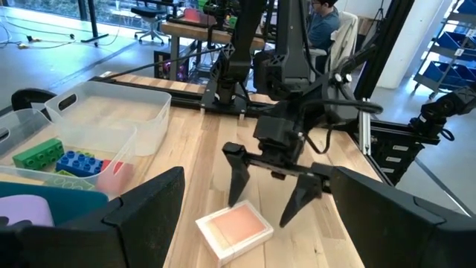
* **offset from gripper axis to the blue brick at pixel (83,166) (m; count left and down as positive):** (0.25, 0.11)
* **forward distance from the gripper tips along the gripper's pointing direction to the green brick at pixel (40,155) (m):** 0.25
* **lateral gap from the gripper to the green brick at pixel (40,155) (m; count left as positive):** 0.33
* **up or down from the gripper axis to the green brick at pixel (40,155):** down
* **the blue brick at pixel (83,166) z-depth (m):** 0.37
